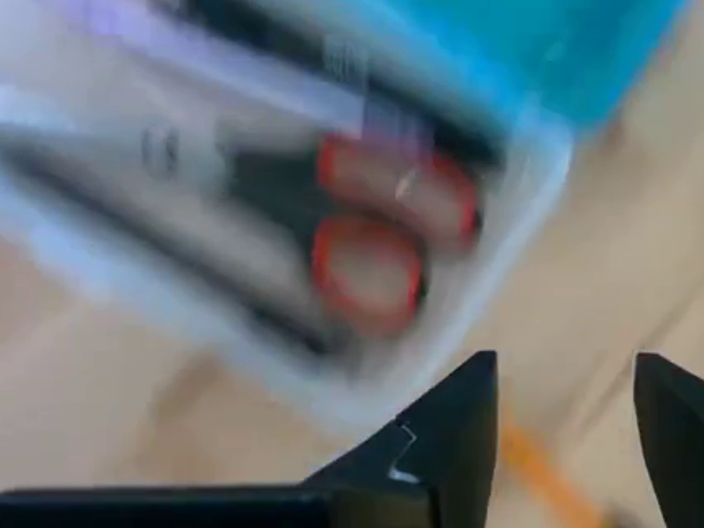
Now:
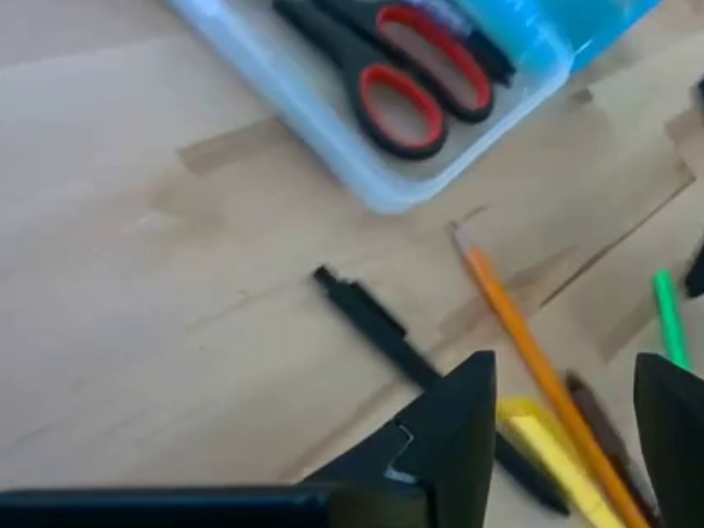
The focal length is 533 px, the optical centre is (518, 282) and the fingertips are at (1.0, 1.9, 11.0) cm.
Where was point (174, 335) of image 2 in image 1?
out of view
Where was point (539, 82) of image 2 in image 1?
[539, 179]
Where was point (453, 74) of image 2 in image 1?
[427, 191]
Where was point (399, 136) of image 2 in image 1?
[375, 301]
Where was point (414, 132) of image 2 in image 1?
[390, 289]
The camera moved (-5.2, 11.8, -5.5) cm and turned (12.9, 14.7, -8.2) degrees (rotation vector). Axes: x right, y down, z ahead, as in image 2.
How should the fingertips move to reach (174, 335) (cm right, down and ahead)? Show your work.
In image 1: out of view, so can't triangulate
Estimated depth ≈ 17.7 cm
Right of the camera = (x - centre x) × depth / focal length = (174 - 518) × 17.7 / 533 = -11.4 cm
Down from the camera = (y - centre y) × depth / focal length = (335 - 282) × 17.7 / 533 = 1.8 cm
From the fingertips = (right, down, depth) - fingertips = (-11.4, 1.8, 17.7) - (1.0, 1.9, 11.0) = (-12.4, -0.1, 6.7) cm
Between the fingers? no
